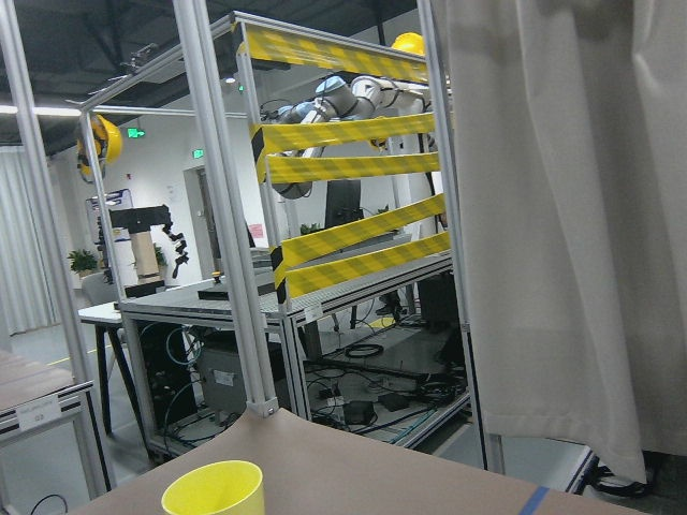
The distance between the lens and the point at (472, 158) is 0.768m.
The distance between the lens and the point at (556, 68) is 0.654m.
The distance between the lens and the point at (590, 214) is 0.656m.
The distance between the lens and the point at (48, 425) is 1.071m.
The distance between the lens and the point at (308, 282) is 1.594m.
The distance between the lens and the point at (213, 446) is 0.682m.
